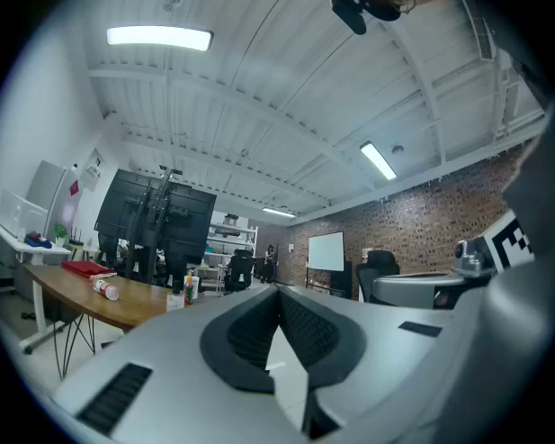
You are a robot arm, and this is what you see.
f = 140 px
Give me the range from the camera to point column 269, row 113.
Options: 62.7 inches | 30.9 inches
62.7 inches

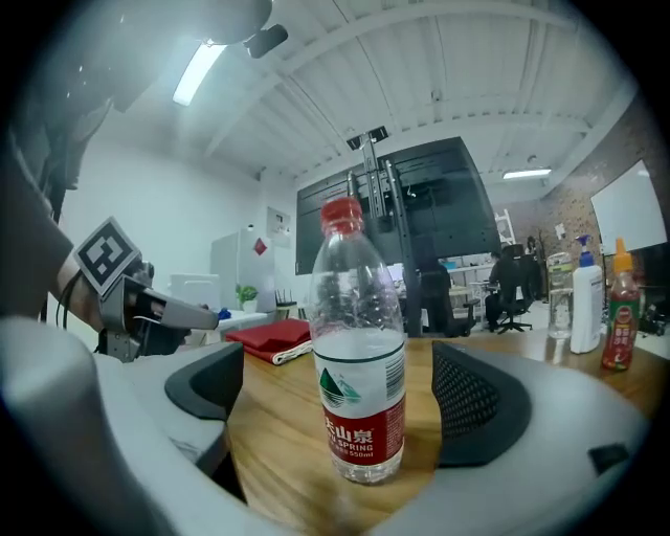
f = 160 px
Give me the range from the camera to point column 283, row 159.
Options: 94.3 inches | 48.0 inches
94.3 inches

